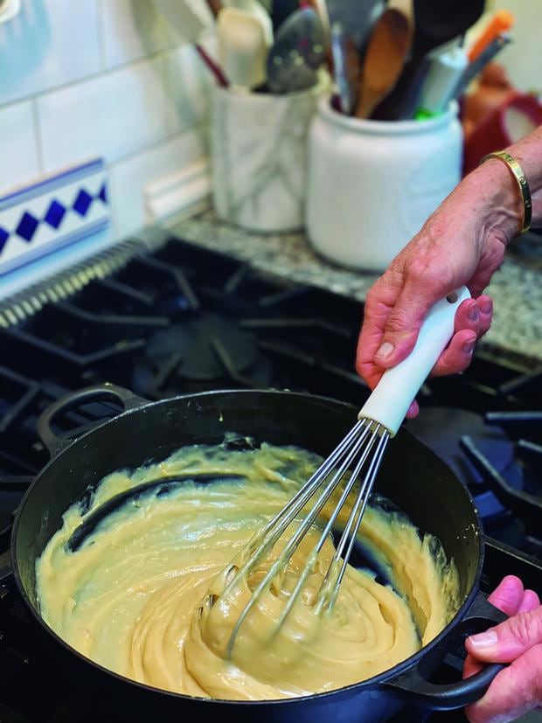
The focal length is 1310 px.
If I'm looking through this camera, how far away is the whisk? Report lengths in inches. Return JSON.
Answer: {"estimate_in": 33.8}
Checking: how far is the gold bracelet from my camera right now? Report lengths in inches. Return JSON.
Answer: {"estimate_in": 37.1}
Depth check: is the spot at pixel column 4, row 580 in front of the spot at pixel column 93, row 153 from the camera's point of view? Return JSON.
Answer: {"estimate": true}
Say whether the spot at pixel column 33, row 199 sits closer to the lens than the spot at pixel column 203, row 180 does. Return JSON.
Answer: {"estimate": true}
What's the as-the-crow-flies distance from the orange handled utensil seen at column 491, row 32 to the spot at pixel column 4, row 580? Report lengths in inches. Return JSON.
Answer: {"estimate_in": 27.1}
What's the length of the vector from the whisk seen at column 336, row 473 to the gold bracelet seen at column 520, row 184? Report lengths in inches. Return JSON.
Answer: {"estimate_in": 10.1}
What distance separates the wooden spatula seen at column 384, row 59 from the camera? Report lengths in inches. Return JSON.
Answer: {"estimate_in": 43.8}
